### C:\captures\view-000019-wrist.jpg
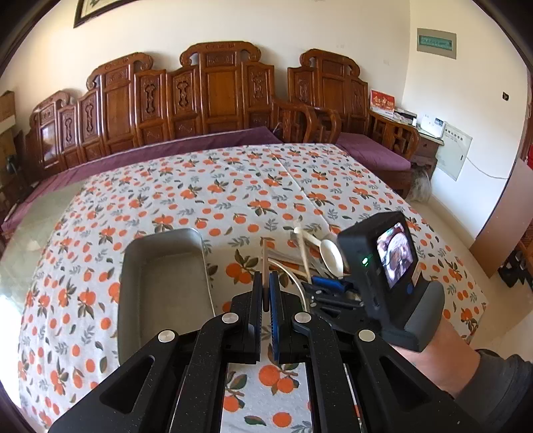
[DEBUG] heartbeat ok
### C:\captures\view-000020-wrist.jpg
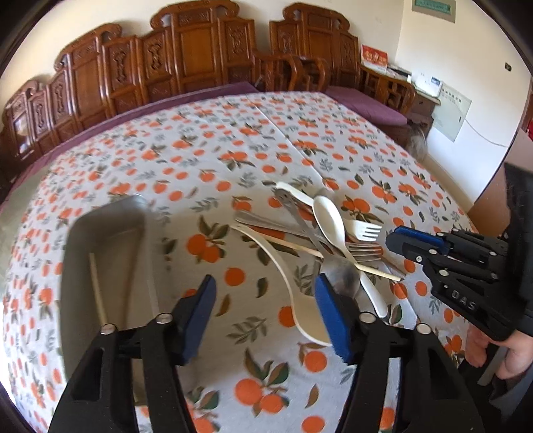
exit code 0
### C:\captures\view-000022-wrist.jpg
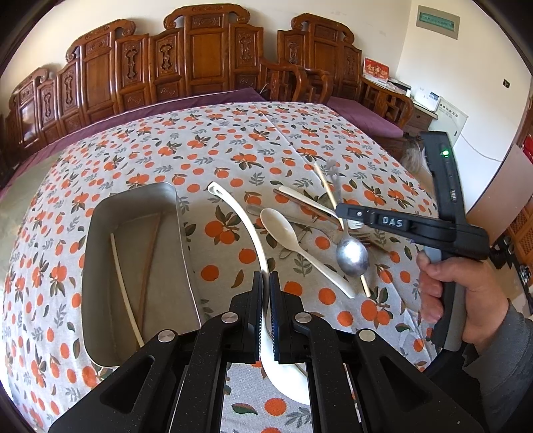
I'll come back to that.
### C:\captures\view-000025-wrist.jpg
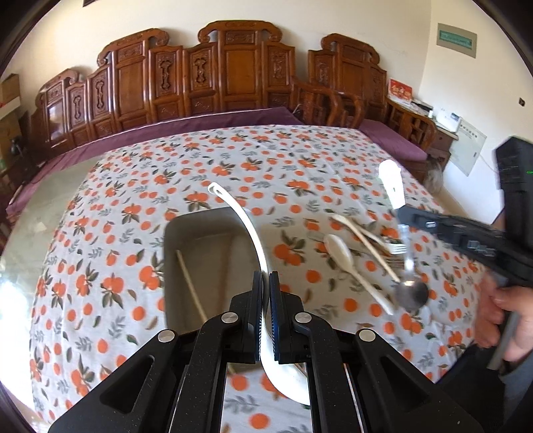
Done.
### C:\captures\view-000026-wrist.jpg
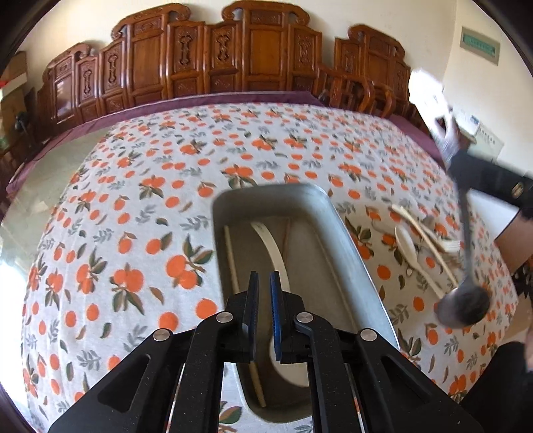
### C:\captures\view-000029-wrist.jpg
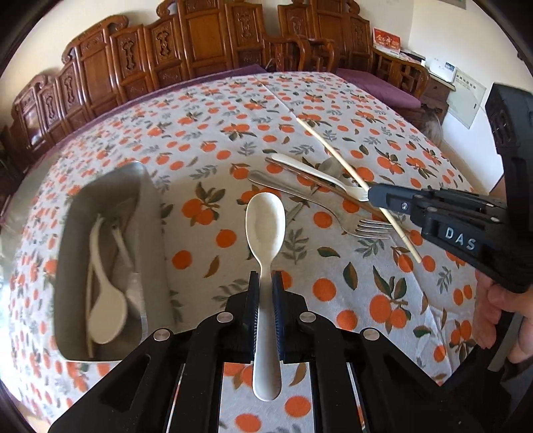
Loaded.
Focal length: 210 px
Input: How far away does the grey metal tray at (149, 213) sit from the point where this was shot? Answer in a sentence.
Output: I'd estimate 18.0 cm.
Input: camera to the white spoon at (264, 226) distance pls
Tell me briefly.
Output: About 14.9 cm from the camera.
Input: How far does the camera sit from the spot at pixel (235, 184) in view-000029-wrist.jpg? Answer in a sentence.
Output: That's 24.2 cm.
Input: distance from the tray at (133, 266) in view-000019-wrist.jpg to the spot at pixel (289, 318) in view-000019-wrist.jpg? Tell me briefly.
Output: Roughly 28.1 cm.
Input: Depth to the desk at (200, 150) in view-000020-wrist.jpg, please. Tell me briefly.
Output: Around 34.2 cm.
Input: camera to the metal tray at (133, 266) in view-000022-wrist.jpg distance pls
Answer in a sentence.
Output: It's about 21.4 cm away.
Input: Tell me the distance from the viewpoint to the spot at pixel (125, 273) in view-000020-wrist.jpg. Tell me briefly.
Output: Looks like 19.2 cm.
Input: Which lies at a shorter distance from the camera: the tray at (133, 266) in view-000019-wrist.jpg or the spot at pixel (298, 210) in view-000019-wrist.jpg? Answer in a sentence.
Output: It looks like the tray at (133, 266) in view-000019-wrist.jpg is nearer.
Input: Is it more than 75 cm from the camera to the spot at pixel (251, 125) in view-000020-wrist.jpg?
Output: No.
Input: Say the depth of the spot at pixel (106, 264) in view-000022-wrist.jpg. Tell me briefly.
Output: 19.9 cm, roughly.
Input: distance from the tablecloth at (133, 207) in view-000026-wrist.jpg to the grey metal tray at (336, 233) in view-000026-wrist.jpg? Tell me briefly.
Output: roughly 27.3 cm
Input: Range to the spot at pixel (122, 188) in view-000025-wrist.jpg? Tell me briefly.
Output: About 39.2 cm.
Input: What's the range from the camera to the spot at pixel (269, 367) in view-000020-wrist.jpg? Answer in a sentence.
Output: That's 14.9 cm.
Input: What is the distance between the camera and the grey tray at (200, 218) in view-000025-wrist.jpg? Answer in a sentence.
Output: The grey tray at (200, 218) in view-000025-wrist.jpg sits about 28.2 cm away.
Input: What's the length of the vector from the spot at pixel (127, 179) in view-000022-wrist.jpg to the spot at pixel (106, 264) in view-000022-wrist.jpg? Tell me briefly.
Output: Close to 19.3 cm.
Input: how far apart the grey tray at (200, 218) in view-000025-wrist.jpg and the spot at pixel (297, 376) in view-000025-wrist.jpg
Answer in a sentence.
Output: I'd say 23.4 cm.
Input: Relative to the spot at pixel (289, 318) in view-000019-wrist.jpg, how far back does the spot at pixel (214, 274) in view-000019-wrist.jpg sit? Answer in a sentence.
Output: Depth difference is 21.5 cm.
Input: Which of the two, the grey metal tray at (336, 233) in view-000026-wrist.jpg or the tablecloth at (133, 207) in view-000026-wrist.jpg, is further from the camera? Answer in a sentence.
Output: The tablecloth is further.
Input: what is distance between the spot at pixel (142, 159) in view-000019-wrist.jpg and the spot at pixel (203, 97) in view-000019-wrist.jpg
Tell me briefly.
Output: Roughly 55.0 cm in a straight line.
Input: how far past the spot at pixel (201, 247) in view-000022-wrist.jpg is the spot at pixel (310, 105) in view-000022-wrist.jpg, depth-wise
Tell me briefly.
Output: Approximately 40.9 cm.
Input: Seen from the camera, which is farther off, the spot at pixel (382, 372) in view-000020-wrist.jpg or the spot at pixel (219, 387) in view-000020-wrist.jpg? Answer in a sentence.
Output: My answer is the spot at pixel (219, 387) in view-000020-wrist.jpg.
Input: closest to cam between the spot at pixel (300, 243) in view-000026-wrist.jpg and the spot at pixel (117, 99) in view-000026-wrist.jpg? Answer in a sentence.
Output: Pretty sure it's the spot at pixel (300, 243) in view-000026-wrist.jpg.
